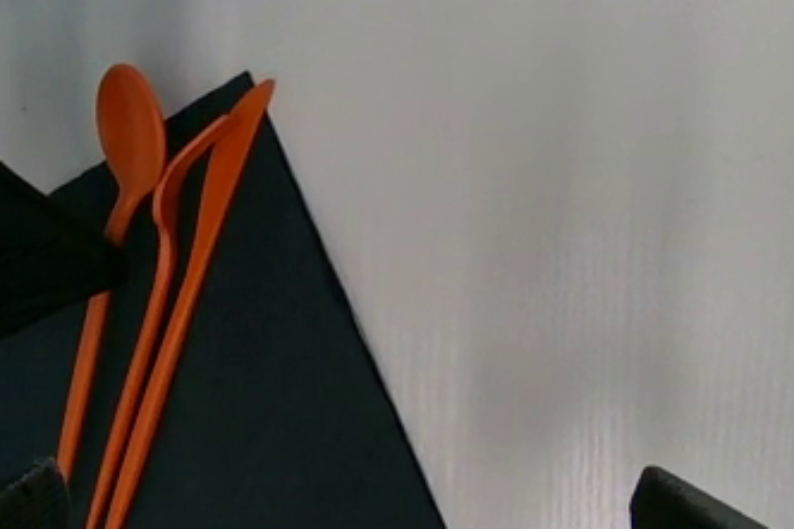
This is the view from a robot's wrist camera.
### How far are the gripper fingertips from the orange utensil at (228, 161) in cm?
The gap is 21.7 centimeters.

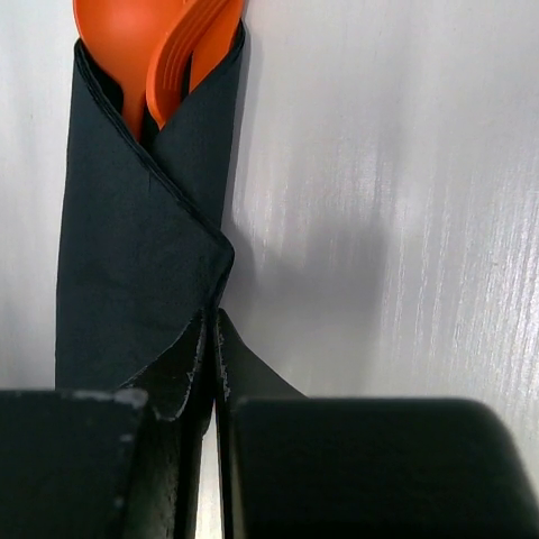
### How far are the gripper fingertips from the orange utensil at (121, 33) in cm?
The gap is 9.8 centimeters.

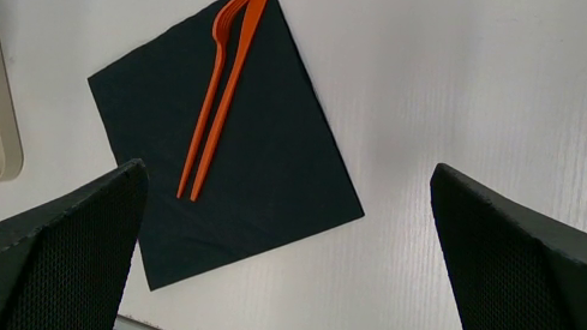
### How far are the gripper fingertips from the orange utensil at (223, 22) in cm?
The gap is 23.8 centimeters.

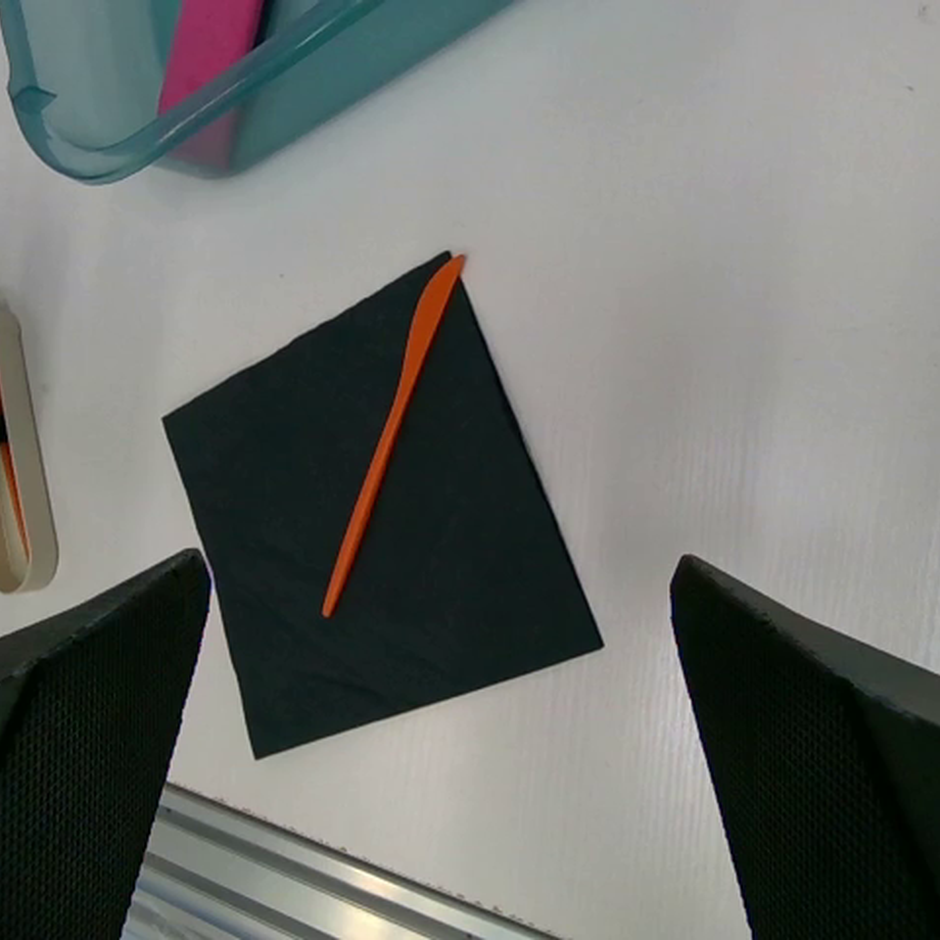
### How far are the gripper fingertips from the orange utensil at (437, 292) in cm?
The gap is 23.8 centimeters.

